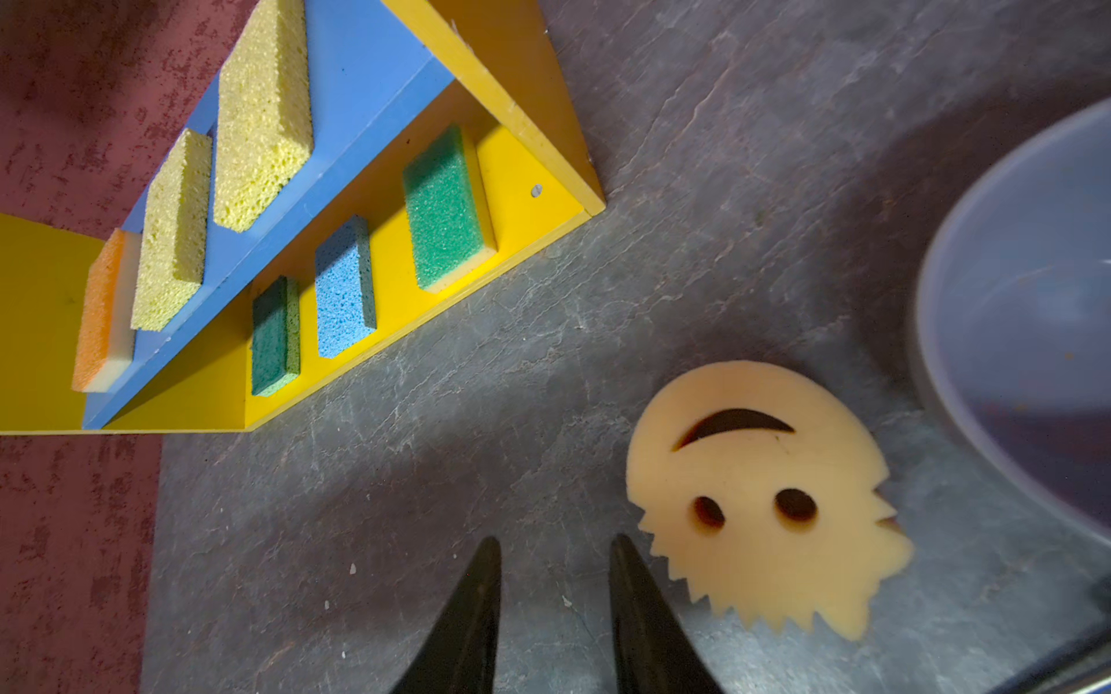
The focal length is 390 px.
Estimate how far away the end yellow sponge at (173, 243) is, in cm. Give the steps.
True size ~ 13.3 cm
Opposite edges: (163, 328), (188, 129)
Size in pixels = sqrt((188 - 163)**2 + (328 - 129)**2) = 201 px
Distance from the camera = focal length * true size / size in pixels = 390 * 13.3 / 201 = 25.8 cm
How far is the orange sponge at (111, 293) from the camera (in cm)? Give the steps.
True size ~ 13.0 cm
Opposite edges: (99, 391), (120, 230)
Size in pixels = sqrt((120 - 99)**2 + (391 - 230)**2) = 162 px
Distance from the camera = focal length * true size / size in pixels = 390 * 13.0 / 162 = 31.3 cm
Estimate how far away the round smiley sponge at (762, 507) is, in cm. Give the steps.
True size ~ 9.3 cm
Opposite edges: (708, 595), (832, 396)
Size in pixels = sqrt((832 - 708)**2 + (595 - 396)**2) = 234 px
Distance from the camera = focal length * true size / size in pixels = 390 * 9.3 / 234 = 15.5 cm
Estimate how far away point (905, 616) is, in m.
0.160
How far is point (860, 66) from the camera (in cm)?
20.2
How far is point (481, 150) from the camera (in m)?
0.326
